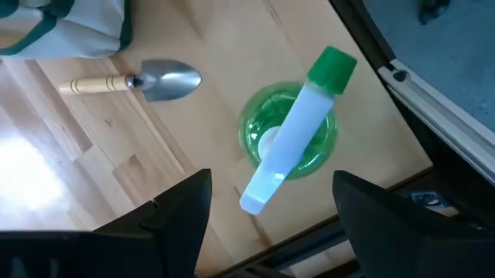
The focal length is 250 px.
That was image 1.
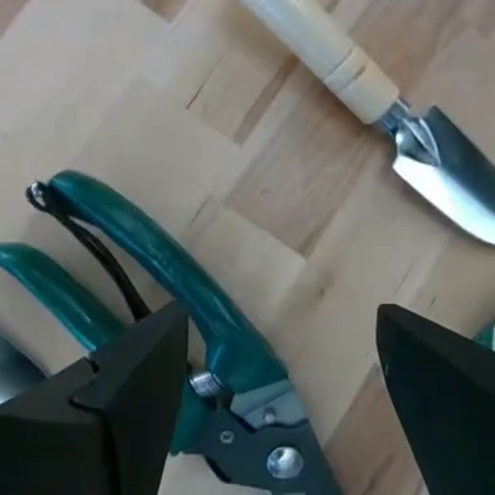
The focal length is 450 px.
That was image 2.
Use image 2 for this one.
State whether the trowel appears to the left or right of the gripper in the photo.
right
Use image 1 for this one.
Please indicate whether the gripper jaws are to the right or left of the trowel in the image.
right
